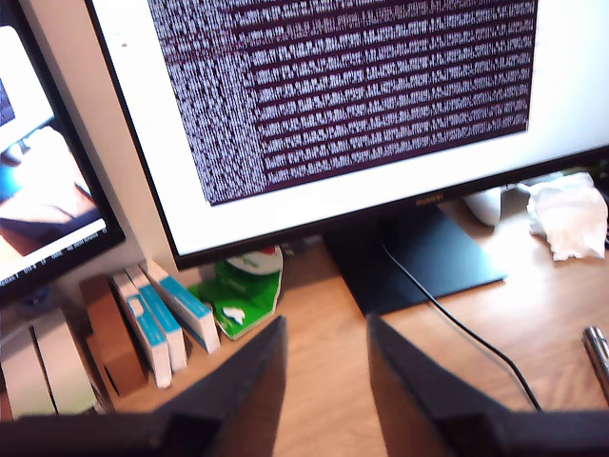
1. Under 0.29 metres from the camera, the surface at (219, 189)? Write 1 for yes and 0 for no.
0
2. Under 0.22 metres from the camera, the surface at (286, 205)? Write 1 for yes and 0 for no.
0
3. Under 0.4 metres from the camera, the surface at (346, 268)? Write 1 for yes and 0 for no.
0
